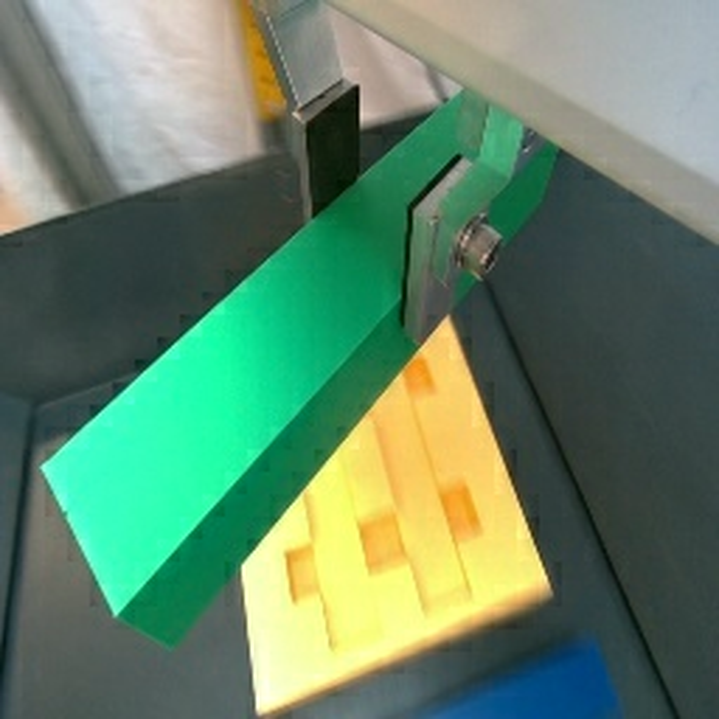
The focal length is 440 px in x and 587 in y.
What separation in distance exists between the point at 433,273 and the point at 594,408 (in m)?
0.35

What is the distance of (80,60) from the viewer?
1.423ft

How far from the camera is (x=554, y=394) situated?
0.44 m

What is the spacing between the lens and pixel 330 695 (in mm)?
359

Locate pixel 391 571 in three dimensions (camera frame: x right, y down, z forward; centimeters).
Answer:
(3.2, 12.6, 34.6)

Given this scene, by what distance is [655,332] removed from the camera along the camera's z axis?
375 millimetres

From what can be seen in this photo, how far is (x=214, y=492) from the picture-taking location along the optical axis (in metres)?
0.11

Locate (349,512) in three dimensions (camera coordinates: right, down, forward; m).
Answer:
(-0.002, 0.099, 0.377)

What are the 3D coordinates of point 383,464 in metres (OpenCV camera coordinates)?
(0.028, 0.069, 0.383)

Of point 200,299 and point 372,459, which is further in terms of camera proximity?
point 200,299

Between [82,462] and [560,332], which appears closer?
[82,462]

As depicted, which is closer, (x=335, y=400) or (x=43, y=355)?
(x=335, y=400)

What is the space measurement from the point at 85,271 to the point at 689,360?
0.54 meters

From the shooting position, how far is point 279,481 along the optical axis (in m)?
0.13

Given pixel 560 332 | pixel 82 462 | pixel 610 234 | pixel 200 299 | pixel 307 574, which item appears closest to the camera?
pixel 82 462

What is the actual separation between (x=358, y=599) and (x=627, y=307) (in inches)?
12.12

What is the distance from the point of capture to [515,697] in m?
0.32

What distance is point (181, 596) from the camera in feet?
0.38

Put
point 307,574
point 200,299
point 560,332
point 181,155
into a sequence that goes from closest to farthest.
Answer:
point 307,574 < point 560,332 < point 200,299 < point 181,155

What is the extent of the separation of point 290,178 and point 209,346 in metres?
0.33

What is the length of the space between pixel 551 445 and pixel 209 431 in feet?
1.31

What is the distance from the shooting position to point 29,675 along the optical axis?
0.38 m

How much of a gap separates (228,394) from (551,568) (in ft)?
1.20
